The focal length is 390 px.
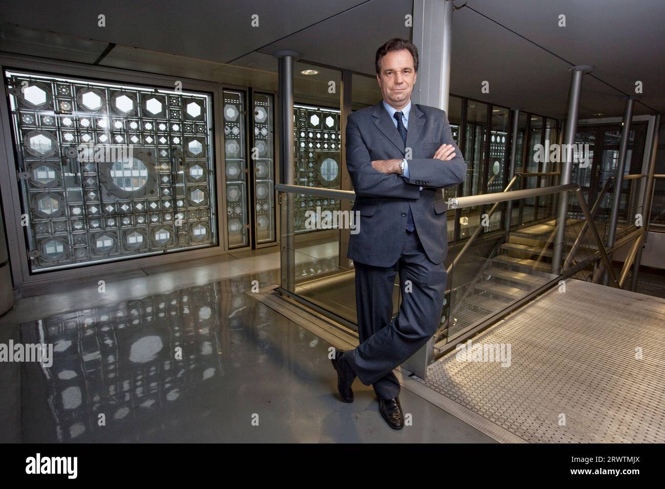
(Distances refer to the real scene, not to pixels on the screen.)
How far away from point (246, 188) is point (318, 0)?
3.50 m

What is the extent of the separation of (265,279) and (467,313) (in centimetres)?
238

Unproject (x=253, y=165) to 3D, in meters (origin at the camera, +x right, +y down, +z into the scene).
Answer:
(-1.13, -1.12, 5.59)

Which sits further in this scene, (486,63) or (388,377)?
(486,63)

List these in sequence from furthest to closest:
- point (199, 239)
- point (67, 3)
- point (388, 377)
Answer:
point (199, 239)
point (67, 3)
point (388, 377)

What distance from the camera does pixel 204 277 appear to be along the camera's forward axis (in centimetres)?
439

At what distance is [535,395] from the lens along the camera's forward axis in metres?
2.06

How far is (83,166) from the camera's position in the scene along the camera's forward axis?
14.1ft

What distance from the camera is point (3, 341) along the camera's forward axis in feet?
9.21

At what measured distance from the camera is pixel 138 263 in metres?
4.73

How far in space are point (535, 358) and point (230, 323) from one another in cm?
221

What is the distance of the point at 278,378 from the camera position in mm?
2336

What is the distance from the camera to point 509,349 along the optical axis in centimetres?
254

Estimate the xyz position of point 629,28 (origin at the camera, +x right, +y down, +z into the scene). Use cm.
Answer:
(211, -153, 278)

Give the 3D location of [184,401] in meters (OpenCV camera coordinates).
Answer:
(-0.79, 0.84, 2.10)

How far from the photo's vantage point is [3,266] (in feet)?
10.8

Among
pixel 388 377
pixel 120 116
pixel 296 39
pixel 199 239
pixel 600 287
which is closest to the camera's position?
pixel 388 377

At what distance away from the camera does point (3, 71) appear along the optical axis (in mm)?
3688

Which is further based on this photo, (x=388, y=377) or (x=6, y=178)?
(x=6, y=178)

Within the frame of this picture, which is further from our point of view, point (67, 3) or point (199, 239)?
point (199, 239)

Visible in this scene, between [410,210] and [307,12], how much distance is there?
1687 millimetres

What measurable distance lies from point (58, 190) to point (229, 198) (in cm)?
199

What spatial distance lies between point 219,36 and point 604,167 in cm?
862
